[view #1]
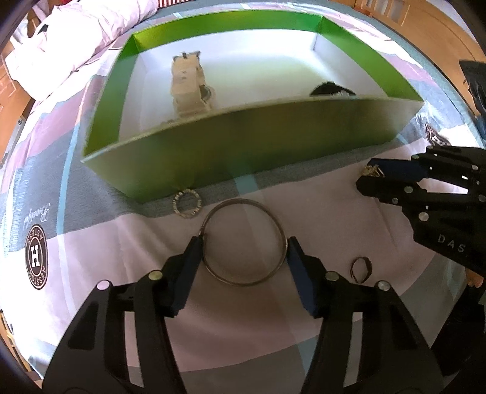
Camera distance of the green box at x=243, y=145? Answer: About 105 millimetres
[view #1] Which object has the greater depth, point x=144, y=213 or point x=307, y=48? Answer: Point x=307, y=48
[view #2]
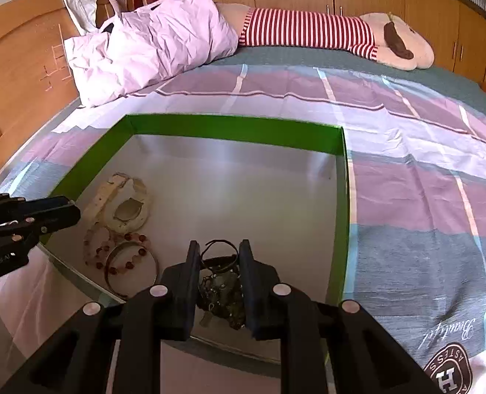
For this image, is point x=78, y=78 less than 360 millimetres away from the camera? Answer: No
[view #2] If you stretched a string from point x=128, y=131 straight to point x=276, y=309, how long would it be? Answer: About 295 millimetres
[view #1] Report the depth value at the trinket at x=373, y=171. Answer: About 129 millimetres
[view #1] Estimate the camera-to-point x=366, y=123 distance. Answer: About 114 millimetres
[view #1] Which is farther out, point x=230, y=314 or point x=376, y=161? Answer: Point x=376, y=161
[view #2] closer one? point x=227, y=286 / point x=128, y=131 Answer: Point x=227, y=286
